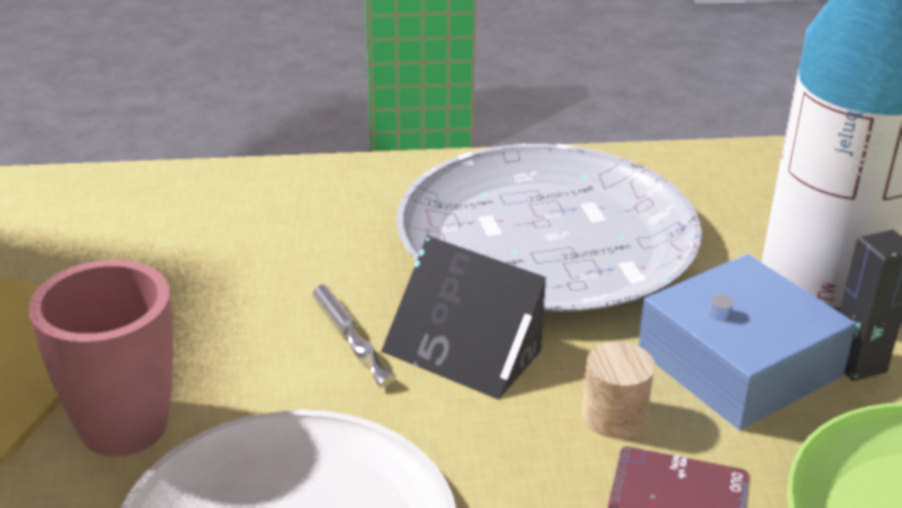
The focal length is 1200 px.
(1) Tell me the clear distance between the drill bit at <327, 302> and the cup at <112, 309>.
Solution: 86 mm
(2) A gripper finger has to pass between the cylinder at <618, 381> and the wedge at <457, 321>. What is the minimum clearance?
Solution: 34 mm
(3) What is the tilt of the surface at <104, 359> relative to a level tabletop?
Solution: 88°
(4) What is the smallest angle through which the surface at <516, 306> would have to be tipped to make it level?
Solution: 47°
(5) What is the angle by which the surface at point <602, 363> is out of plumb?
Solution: 90°
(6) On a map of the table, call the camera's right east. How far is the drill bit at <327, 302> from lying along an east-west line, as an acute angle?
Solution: 62°
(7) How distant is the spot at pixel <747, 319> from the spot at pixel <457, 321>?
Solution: 132 mm
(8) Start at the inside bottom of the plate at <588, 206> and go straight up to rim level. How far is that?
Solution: 13 mm
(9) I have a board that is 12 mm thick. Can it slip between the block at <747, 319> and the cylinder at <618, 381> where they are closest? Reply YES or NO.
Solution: YES
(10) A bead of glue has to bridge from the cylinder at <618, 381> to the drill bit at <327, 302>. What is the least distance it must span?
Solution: 85 mm
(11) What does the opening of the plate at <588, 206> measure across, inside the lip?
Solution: 154 mm
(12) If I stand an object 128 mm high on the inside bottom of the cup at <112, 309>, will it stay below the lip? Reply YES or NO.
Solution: NO
